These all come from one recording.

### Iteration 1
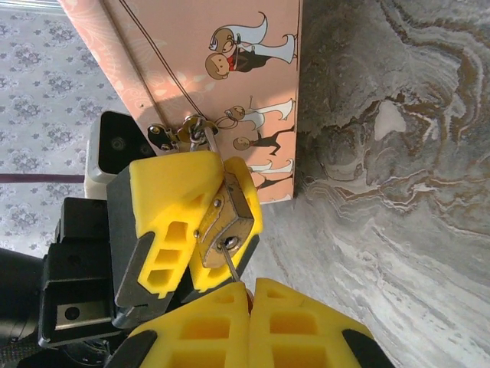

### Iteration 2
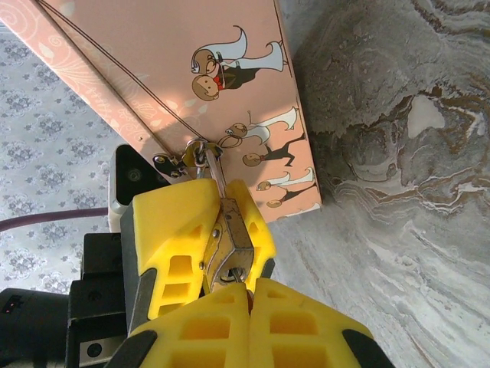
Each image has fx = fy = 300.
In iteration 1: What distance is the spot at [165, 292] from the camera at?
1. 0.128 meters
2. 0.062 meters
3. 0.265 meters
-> 1. 0.128 meters
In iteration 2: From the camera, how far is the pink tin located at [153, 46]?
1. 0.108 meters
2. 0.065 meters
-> 1. 0.108 meters
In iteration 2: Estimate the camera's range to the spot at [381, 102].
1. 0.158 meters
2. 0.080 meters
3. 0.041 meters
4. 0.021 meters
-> 1. 0.158 meters
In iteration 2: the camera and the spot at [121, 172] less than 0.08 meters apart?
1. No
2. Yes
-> 1. No
